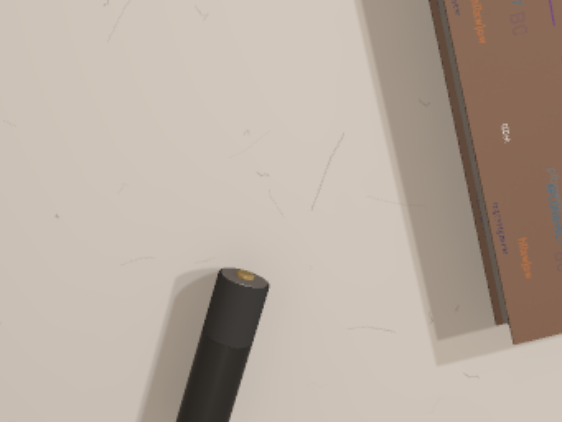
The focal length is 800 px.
The photo places the battery at (220,360) at a depth of 21 centimetres.
Seen from the camera, the spot at (162,160) lies at a depth of 21 centimetres.
The range from the camera to the spot at (442,421) is 24 centimetres.
Judging by eye, the spot at (416,396) is 24 centimetres from the camera.
distance from the spot at (111,266) to the battery at (220,360) is roughly 4 centimetres
The segment joining the spot at (416,396) and the spot at (442,421) has a length of 1 centimetre.
The spot at (137,399) has a depth from the camera of 23 centimetres.
